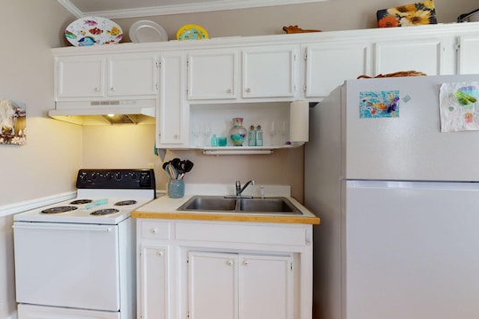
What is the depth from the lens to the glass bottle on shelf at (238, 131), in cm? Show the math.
Opposite edges: (238, 117), (238, 146)
Real size parallel to the image plane ≈ 26.0 cm
Size in the image = 146 - 117 = 29 px
Focal length ≈ 230 px
Depth = focal length * real size / size in the image = 230 * 26.0 / 29 = 206.2 cm
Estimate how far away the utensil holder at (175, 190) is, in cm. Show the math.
Opposite edges: (176, 179), (176, 198)
Real size parallel to the image plane ≈ 17.6 cm
Size in the image = 198 - 179 = 19 px
Depth = focal length * real size / size in the image = 230 * 17.6 / 19 = 213.1 cm
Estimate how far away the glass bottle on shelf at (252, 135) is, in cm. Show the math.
Opposite edges: (251, 125), (251, 146)
Real size parallel to the image plane ≈ 19.6 cm
Size in the image = 146 - 125 = 21 px
Depth = focal length * real size / size in the image = 230 * 19.6 / 21 = 214.7 cm
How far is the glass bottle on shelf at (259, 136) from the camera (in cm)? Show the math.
Opposite edges: (259, 124), (259, 146)
Real size parallel to the image plane ≈ 19.7 cm
Size in the image = 146 - 124 = 22 px
Depth = focal length * real size / size in the image = 230 * 19.7 / 22 = 206.0 cm
